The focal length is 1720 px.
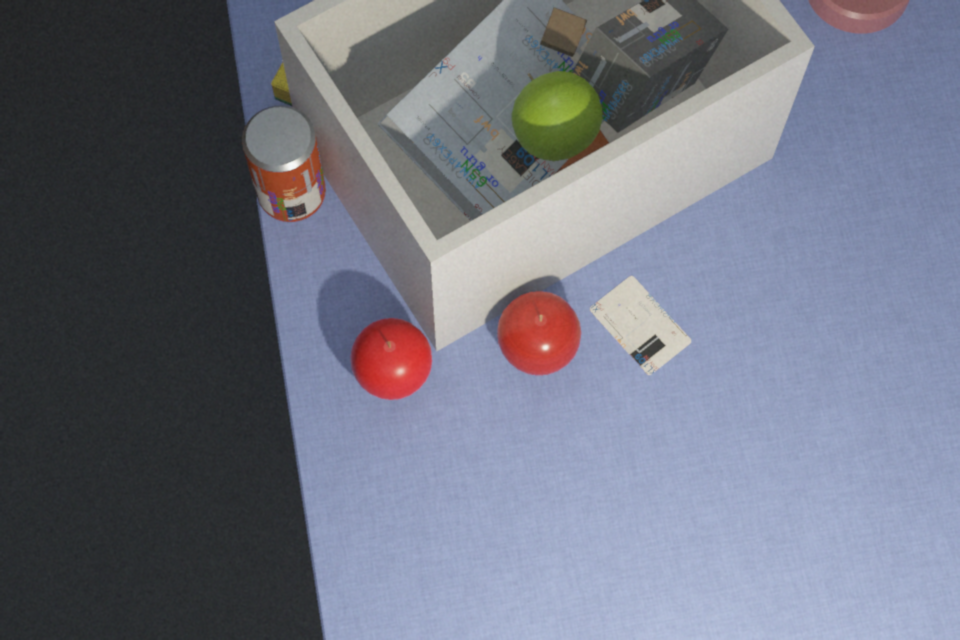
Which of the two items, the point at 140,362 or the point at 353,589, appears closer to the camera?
the point at 353,589

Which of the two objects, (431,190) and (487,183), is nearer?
(487,183)

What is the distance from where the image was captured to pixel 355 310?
5.287 ft

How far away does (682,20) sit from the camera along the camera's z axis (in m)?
1.530

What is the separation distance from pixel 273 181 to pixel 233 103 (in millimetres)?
1076

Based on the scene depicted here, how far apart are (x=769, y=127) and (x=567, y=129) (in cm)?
22.8

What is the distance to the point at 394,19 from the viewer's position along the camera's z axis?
155.0 cm

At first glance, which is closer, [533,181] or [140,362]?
[533,181]

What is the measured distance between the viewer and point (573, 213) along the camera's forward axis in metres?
1.482

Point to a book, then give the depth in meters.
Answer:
[479,108], 1.514 meters

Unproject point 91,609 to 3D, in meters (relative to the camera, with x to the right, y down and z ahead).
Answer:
(-0.526, 0.392, 2.328)

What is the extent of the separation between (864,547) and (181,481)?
1.143 meters

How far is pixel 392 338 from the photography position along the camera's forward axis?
1.530 metres

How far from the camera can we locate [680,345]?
1600mm

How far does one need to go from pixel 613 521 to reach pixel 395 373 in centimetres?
23.7

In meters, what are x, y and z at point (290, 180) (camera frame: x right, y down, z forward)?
(-0.171, -0.126, 1.551)

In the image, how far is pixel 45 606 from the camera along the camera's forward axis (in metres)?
2.329

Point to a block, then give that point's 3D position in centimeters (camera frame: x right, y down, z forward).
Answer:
(563, 32), at (7.4, -25.3, 151.5)

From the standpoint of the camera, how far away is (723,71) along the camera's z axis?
1627mm
